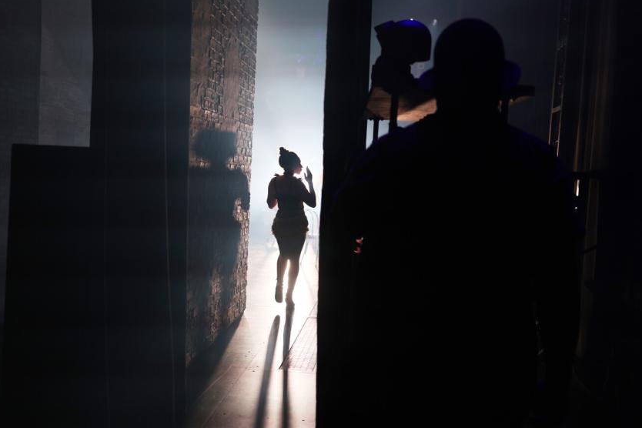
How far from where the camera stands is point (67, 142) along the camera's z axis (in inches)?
377

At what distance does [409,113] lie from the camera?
295 centimetres

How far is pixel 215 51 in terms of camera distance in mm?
4414

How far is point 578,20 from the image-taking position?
194 inches

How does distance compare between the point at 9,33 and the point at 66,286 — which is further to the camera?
the point at 9,33

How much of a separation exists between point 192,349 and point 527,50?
5.33 m

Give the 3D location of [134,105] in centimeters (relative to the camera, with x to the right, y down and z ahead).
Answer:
(-103, -60, 299)

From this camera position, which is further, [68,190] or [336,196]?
[68,190]

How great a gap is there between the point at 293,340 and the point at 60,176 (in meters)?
3.01

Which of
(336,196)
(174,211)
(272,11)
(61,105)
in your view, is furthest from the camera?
(272,11)

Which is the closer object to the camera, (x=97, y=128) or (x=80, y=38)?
(x=97, y=128)

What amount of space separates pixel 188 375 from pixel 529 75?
17.5 feet

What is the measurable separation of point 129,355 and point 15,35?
6730 millimetres

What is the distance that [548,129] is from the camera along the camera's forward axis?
20.3ft

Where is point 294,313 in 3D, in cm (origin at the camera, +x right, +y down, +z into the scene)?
(-30, 113, 616)

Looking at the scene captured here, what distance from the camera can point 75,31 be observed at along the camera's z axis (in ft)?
31.1

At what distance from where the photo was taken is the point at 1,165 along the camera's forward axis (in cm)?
780

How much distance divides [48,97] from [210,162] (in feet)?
19.0

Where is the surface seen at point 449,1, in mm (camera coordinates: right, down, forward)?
(2652, -4368, 11281)

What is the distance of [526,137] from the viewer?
1.35 m

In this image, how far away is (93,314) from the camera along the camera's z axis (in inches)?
111

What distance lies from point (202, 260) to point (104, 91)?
1809mm

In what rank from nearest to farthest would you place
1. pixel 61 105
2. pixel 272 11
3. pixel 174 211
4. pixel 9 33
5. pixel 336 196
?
pixel 336 196, pixel 174 211, pixel 9 33, pixel 61 105, pixel 272 11
